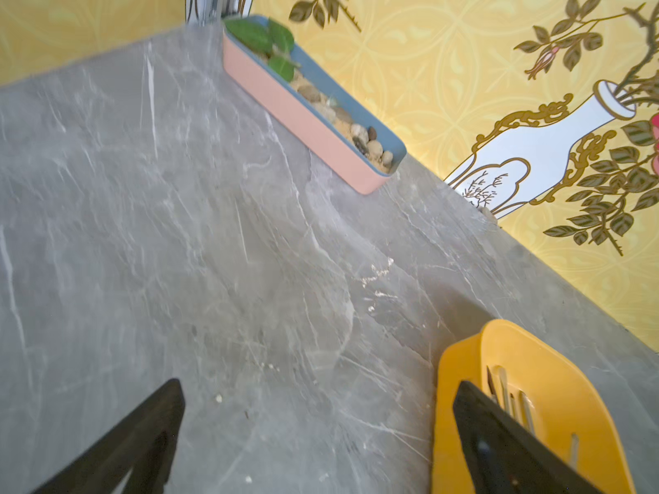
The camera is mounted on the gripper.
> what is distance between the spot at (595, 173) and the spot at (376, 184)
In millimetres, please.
It's about 353 mm.
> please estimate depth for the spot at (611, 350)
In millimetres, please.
The depth is 486 mm.
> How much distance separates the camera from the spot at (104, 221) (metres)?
That's 0.205 m.
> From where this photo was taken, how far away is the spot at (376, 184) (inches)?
It's roughly 13.5 in from the lens.
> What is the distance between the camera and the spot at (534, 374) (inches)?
It's about 12.4 in away.
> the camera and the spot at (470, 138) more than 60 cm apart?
No
